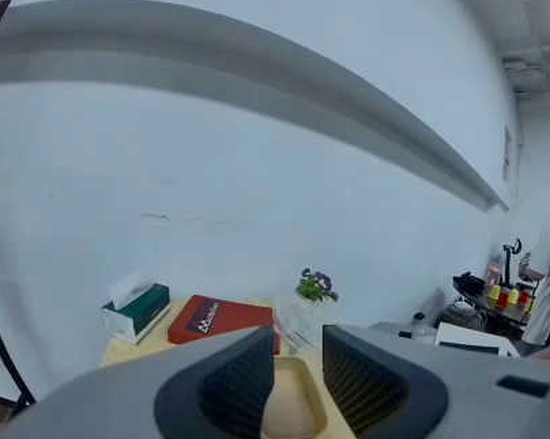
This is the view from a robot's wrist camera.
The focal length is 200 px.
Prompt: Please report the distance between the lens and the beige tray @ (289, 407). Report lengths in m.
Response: 0.270 m.

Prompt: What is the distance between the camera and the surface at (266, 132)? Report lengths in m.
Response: 0.585 m.

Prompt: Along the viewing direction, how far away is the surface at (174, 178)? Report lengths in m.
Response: 0.523 m.

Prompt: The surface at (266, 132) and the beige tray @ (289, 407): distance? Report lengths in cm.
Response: 65.7 cm.

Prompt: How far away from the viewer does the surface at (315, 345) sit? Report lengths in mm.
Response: 454 mm.

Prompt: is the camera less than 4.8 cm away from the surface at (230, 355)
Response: No.

